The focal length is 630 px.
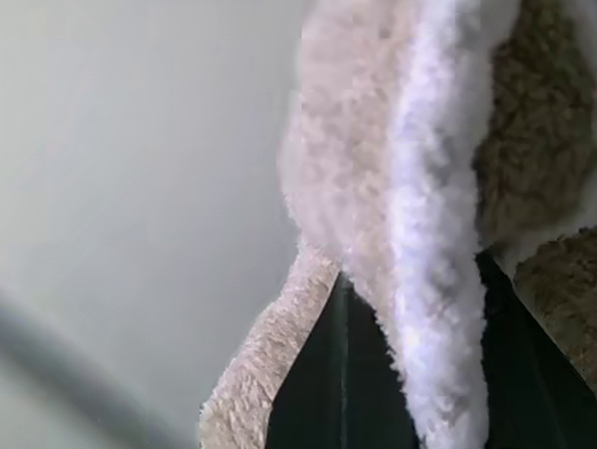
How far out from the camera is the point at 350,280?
7.0 centimetres

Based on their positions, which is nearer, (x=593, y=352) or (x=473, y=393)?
(x=473, y=393)

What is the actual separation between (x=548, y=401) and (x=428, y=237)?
0.82 inches

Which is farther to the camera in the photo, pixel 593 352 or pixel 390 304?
pixel 593 352

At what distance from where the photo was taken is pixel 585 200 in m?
0.081

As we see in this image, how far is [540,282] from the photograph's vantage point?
9.0cm

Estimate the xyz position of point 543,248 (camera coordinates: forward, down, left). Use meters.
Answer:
(0.088, 0.003, -0.035)

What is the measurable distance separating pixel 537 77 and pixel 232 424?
0.076 metres

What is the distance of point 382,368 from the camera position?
64 mm

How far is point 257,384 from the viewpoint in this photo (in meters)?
0.110

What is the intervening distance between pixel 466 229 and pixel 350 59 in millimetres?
22

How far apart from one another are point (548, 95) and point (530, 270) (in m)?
0.027

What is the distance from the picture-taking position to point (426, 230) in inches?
2.37

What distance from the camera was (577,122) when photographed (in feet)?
0.249

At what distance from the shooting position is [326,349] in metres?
0.067

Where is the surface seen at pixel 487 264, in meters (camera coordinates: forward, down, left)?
(0.070, 0.004, -0.021)

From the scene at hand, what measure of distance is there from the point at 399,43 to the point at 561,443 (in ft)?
0.139

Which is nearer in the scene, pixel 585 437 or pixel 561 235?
pixel 585 437

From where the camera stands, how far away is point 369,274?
0.067m

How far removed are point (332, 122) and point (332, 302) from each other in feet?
0.065

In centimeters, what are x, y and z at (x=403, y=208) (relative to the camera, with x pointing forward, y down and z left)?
(6.1, -0.2, -1.0)
